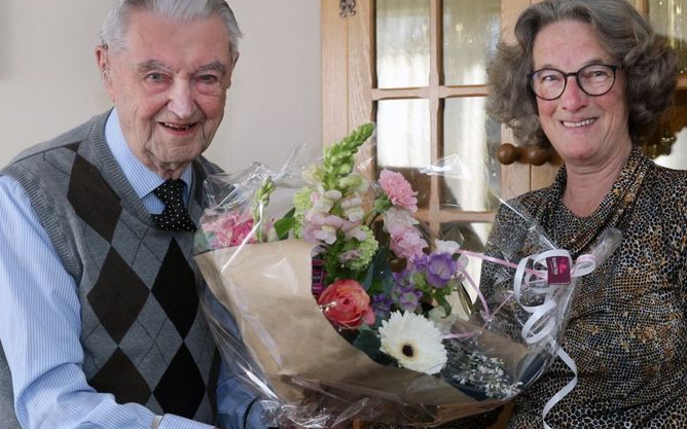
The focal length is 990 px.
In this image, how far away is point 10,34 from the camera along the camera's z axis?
283 cm

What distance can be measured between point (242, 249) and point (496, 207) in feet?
4.04

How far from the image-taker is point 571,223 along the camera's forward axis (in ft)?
5.90

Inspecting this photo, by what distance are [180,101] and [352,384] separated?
547mm

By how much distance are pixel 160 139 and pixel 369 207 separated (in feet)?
1.39

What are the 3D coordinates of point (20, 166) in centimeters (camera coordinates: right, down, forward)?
(-52, -8, 161)

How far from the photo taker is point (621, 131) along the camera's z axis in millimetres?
1807

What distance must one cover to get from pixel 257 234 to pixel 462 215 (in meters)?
1.23

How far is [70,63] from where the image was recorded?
286 centimetres

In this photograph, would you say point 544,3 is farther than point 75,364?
Yes

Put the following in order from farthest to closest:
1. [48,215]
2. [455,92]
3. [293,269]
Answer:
[455,92] → [48,215] → [293,269]

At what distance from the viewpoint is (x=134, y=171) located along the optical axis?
5.49ft

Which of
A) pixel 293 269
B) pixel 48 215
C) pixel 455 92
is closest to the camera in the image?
pixel 293 269

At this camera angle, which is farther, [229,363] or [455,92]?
[455,92]

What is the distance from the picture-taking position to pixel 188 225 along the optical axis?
5.52 feet

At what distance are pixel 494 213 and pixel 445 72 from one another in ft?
1.40

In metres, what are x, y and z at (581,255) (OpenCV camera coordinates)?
(0.38, 0.07, 1.60)

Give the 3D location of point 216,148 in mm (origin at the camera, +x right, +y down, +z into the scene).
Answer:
(-371, -192, 2904)

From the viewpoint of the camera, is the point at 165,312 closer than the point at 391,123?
Yes

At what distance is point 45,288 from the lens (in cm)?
154

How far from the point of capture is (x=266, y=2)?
9.43 feet

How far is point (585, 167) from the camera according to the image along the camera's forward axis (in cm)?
181

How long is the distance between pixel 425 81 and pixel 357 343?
1472 mm
